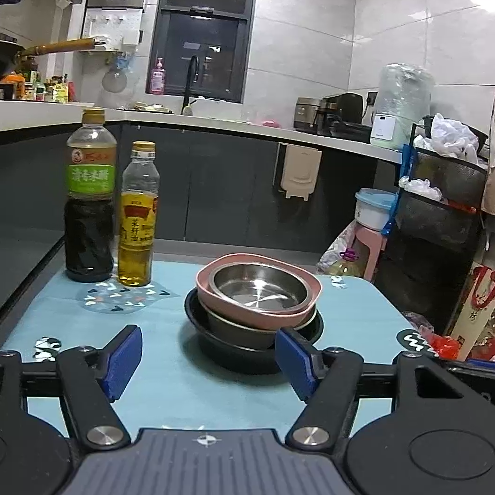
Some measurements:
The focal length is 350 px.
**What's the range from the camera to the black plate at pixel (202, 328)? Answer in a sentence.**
It's roughly 36.8 cm from the lens.

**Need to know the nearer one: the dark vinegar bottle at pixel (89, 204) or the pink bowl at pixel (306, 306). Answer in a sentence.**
The pink bowl is nearer.

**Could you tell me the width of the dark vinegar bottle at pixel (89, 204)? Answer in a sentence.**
It measures about 6.8 cm.

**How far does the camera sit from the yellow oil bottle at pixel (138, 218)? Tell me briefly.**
About 49.4 cm from the camera.

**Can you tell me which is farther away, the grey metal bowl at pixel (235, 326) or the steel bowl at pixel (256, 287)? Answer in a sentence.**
The more distant is the steel bowl.

